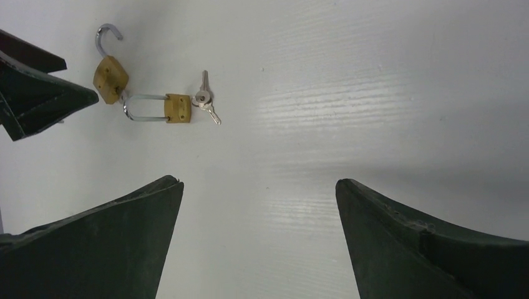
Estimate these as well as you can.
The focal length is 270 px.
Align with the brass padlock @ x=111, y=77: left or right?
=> Left.
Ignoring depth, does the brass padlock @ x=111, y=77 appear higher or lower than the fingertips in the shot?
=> Higher.
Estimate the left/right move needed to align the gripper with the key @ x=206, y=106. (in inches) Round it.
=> 2 in to the left.
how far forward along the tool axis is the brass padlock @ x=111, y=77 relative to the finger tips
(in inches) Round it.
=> 8 in.
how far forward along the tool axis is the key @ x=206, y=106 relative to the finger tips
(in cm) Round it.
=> 13 cm.
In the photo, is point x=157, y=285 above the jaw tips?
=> No.
